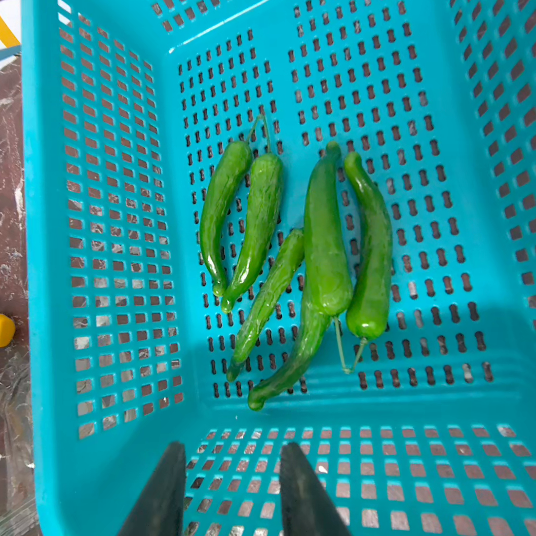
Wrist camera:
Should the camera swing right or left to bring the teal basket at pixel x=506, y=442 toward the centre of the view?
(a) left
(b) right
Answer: b
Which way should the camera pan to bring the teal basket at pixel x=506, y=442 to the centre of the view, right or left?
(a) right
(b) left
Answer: a
